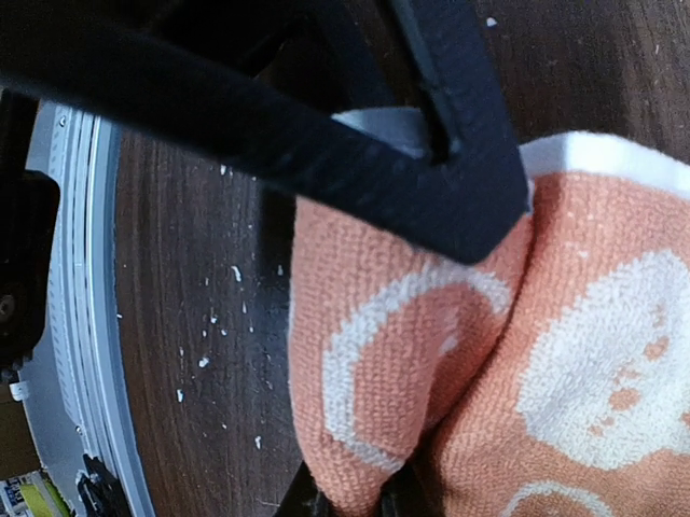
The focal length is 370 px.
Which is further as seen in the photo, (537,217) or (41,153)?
(41,153)

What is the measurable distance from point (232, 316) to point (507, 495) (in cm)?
11.0

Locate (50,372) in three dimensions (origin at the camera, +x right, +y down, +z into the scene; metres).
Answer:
(-0.334, 0.129, 0.297)

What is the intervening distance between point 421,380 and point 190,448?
156 millimetres

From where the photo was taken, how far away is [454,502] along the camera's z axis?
76mm

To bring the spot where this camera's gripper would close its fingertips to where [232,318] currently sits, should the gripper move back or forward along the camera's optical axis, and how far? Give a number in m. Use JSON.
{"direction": "forward", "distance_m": 0.041}

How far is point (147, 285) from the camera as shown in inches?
6.48

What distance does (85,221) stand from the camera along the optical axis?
0.686 feet

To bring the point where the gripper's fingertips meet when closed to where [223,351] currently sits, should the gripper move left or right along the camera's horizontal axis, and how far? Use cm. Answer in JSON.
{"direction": "left", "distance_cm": 5.2}

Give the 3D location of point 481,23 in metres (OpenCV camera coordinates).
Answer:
(0.036, -0.064, 0.082)

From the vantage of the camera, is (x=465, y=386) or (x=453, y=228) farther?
(x=465, y=386)

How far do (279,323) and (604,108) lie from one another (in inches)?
4.56

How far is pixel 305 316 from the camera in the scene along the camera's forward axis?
0.214 feet

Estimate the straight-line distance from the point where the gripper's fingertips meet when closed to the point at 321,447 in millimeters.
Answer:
36

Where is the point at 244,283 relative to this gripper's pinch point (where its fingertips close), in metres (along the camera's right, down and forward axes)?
(-0.040, -0.045, 0.036)

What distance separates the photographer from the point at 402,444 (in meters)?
0.064

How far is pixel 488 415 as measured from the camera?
0.070 m

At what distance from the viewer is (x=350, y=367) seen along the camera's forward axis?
0.060 m

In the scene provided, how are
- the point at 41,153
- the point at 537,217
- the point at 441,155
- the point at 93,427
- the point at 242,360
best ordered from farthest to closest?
1. the point at 41,153
2. the point at 93,427
3. the point at 242,360
4. the point at 537,217
5. the point at 441,155

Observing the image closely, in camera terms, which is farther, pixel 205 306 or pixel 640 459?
pixel 205 306

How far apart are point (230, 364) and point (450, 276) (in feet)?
0.349

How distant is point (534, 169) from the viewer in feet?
0.236

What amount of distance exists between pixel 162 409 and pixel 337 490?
0.153m

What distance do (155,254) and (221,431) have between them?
3.46 inches

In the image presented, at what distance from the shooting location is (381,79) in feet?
0.282

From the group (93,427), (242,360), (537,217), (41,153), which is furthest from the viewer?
(41,153)

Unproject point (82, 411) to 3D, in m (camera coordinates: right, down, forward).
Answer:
(-0.237, 0.138, 0.243)
